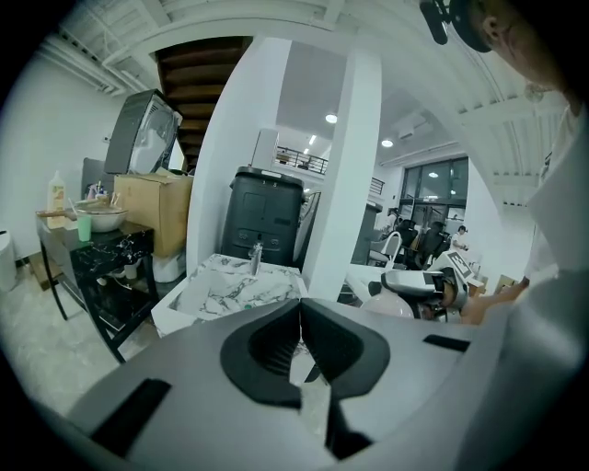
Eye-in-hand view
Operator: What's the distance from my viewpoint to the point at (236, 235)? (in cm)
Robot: Depth: 96.4 cm.
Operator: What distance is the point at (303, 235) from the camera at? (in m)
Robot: About 1.403 m from the camera.
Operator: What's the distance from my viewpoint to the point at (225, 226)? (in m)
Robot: Estimated at 1.000 m.
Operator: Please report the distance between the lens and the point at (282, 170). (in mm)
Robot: Somewhere near 5364 mm.
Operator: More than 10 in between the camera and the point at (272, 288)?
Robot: Yes
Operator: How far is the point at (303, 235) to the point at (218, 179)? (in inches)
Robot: Close to 36.3 in.
